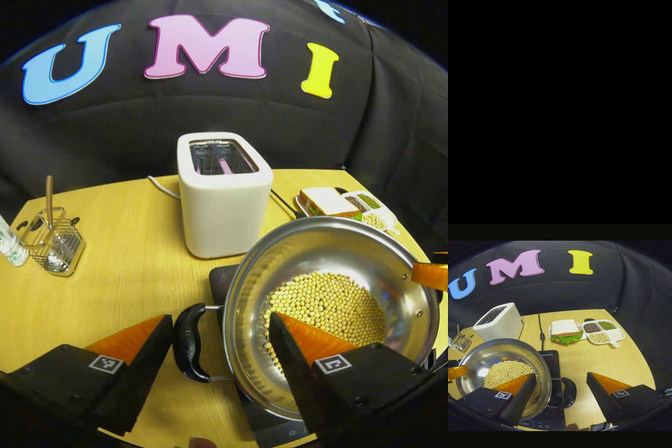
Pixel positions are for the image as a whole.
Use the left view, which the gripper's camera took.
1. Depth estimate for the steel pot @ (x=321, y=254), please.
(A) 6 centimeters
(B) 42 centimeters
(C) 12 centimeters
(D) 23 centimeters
D
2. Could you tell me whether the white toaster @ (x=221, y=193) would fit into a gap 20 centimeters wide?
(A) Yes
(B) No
A
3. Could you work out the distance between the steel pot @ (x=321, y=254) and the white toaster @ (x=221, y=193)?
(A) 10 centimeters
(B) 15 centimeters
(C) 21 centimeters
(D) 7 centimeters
B
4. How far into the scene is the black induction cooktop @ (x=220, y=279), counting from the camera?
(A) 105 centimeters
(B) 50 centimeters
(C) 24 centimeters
C
